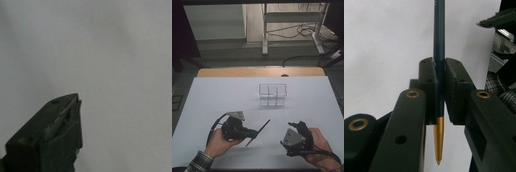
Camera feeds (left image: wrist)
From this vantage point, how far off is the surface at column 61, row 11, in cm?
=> 21.5 cm
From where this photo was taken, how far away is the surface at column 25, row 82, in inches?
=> 7.3 in
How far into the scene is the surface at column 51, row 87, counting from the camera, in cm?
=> 18.9 cm
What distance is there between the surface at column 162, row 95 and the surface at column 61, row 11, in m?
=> 0.108 m
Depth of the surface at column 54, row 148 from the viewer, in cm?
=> 7.7 cm
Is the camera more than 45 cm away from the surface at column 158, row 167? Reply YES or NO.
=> NO
